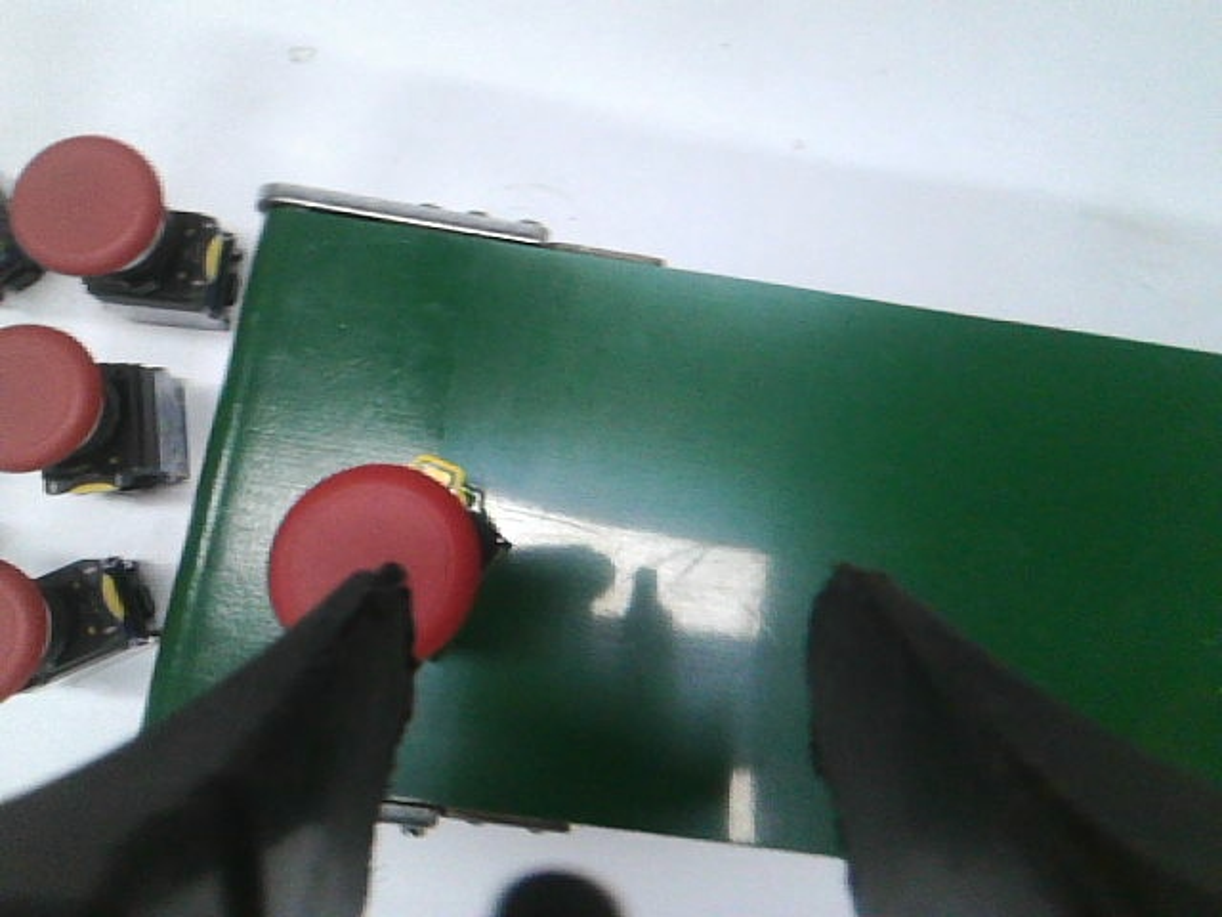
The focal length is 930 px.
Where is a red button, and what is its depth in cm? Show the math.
Location: (371, 516)
Opposite edges: (280, 530), (478, 578)
Apparent size = √((478 - 280)² + (578 - 530)²) = 204 px
True size ≈ 3.6 cm
Depth = focal length · true size / apparent size = 930 · 3.6 / 204 = 16.4 cm
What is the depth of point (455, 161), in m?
0.330
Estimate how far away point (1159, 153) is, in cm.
34.8
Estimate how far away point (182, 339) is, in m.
0.317
